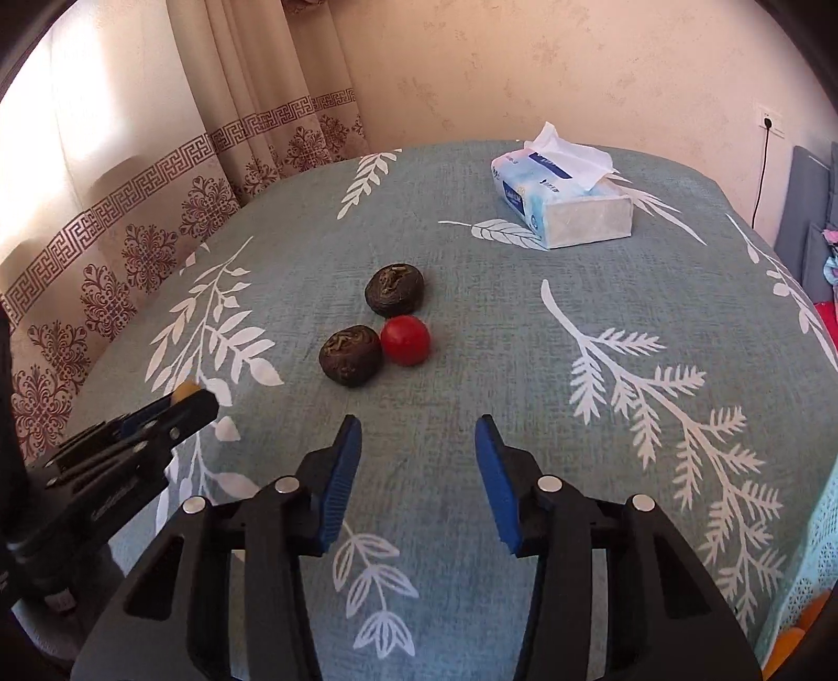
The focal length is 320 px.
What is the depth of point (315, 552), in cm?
6.4
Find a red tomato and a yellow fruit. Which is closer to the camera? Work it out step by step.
Red tomato: at (406, 339), depth ≈ 18.1 cm
Yellow fruit: at (187, 386), depth ≈ 15.4 cm
Depths: 15.4 < 18.1
Answer: yellow fruit
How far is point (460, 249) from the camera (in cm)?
25.7
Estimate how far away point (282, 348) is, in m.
0.227
